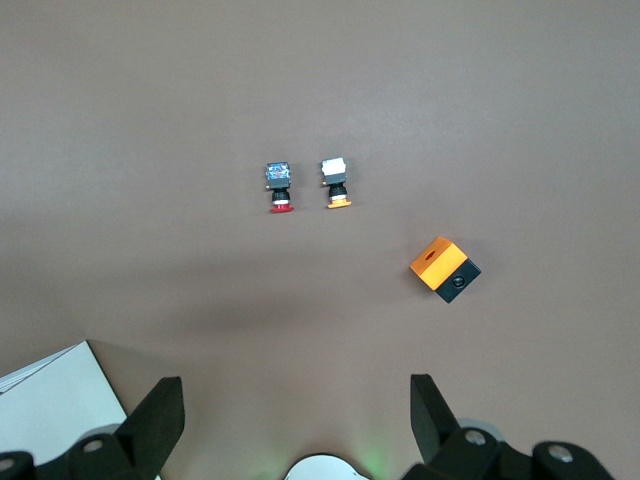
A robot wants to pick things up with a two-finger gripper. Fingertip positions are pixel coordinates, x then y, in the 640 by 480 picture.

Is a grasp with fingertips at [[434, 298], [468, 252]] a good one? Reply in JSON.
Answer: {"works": true}

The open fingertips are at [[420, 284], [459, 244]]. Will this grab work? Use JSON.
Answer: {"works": true}

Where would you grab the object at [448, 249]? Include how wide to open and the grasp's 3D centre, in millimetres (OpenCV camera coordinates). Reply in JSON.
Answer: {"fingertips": [[421, 284], [466, 251]], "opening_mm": 88, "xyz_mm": [191, 42, 610]}

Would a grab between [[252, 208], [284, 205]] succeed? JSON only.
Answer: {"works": false, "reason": "finger_hits_object"}

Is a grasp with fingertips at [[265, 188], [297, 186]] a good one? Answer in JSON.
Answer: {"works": true}

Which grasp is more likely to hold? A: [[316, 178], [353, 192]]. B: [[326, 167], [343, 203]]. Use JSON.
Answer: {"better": "A", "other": "too_narrow"}

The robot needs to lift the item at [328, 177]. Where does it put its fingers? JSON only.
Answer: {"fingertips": [[320, 185], [351, 180]]}

